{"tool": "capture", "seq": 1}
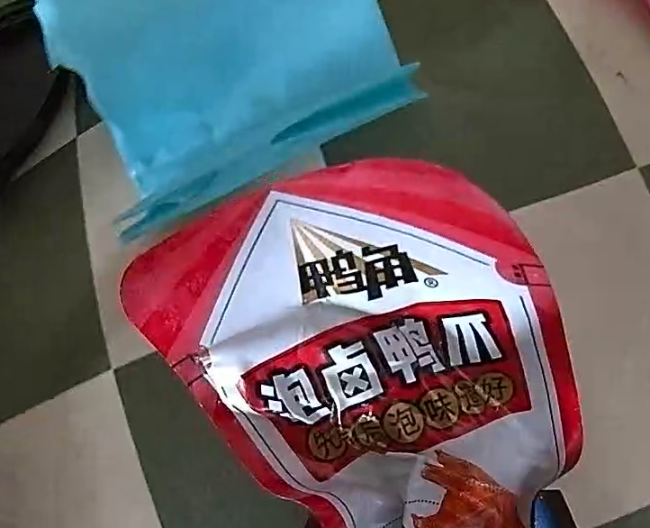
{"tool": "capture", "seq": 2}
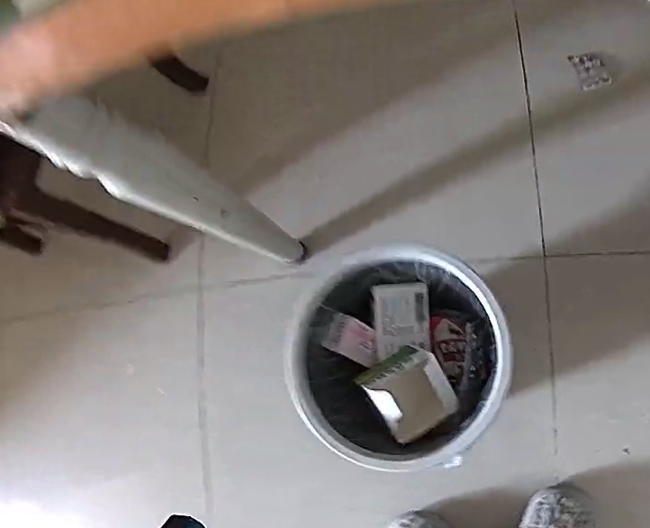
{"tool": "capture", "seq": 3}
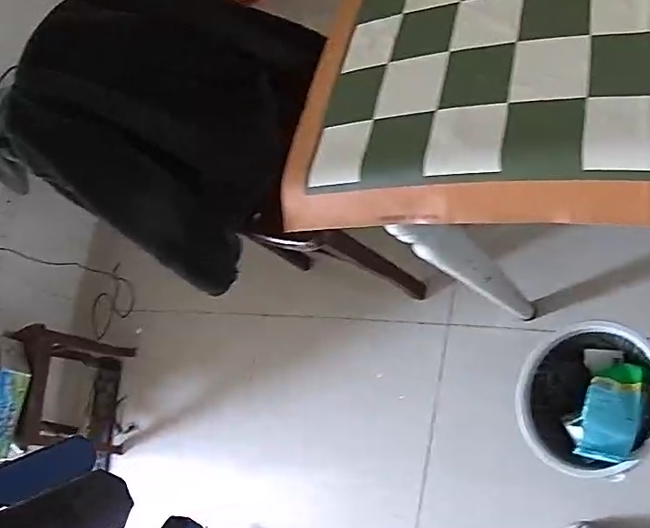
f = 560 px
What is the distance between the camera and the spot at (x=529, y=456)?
approximately 1025 mm
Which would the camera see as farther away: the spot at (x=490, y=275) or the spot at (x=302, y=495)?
the spot at (x=302, y=495)
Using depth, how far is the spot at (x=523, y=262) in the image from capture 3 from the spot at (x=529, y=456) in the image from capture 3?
approximately 429 mm
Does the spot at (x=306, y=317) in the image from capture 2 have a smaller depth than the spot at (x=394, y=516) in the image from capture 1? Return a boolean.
false
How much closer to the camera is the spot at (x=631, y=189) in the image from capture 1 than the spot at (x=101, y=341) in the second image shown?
898 mm
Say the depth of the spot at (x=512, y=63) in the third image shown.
approximately 493 mm
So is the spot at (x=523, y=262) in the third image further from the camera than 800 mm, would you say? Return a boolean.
true
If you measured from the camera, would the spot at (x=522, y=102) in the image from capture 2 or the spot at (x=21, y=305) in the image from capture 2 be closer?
the spot at (x=522, y=102) in the image from capture 2
